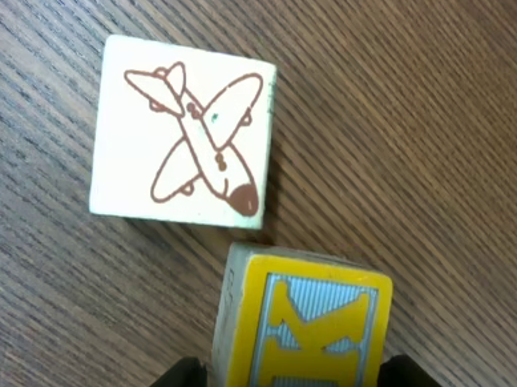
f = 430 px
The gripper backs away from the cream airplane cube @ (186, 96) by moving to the right.
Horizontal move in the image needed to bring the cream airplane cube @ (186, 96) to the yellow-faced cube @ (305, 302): right.
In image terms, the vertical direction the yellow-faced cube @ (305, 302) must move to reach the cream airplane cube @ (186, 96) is up.
